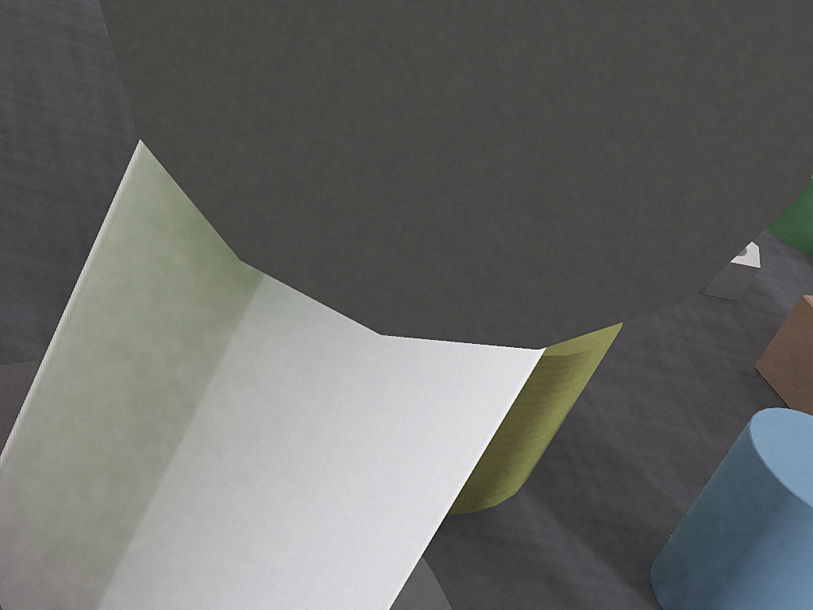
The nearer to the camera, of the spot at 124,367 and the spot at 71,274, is the spot at 124,367.
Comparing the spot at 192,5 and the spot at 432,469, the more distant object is the spot at 432,469.
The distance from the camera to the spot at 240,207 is 244 millimetres.
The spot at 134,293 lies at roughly 280 millimetres from the camera.
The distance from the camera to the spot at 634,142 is 230 millimetres.
